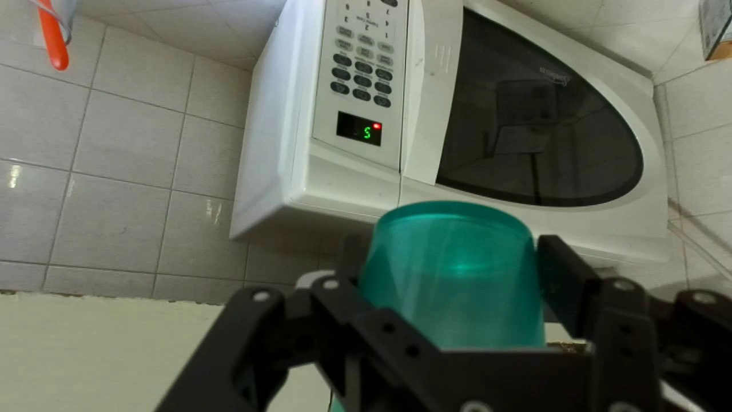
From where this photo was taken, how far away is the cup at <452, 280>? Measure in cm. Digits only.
14.6
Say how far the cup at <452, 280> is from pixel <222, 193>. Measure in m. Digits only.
0.477
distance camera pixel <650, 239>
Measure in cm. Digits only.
49.5
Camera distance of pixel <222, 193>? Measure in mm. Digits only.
564
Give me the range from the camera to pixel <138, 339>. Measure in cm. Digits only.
31.3
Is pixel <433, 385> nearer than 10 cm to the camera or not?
yes
